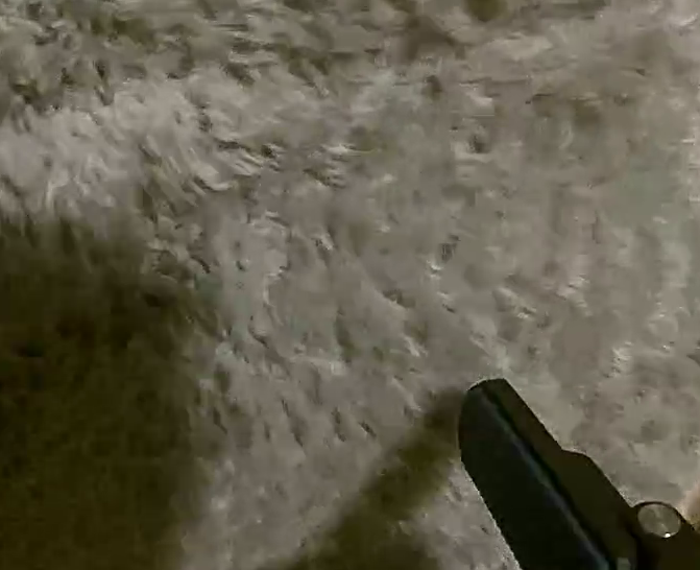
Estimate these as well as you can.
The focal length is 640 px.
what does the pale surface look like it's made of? it seems to be a soft, fluffy fabric with a shaggy pile.
Say the depth of the surface at (539,286). A rough figure will do. 6 inches
Checking: how far is the surface at (115,70) from my camera right now? A rough figure will do. 4 inches
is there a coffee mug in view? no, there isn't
What's the camera depth reading for the spot @ (195,74)? A rough figure will do. 5 inches
The surface at (388,360) or the surface at (5,396): which one is nearer the camera? The surface at (5,396)
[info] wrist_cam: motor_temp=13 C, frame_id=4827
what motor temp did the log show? the log shows a motor temp of 13 c.
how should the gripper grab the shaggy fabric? pinch it gently and lift slowly
